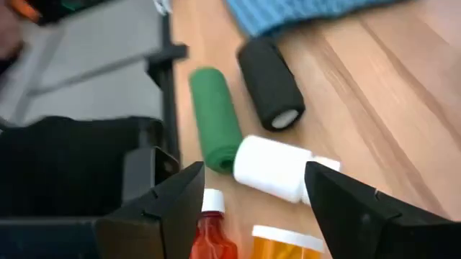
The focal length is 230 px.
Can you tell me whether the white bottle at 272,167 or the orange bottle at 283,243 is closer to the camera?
The orange bottle is closest.
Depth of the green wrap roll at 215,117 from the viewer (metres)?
The depth is 0.195 metres.
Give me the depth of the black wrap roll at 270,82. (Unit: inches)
Depth: 7.9 inches.
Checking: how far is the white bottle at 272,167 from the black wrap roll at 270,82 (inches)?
Around 3.1 inches, point to point.
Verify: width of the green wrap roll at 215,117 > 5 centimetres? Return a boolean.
False
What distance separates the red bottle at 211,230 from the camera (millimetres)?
Somewhere near 160 millimetres.
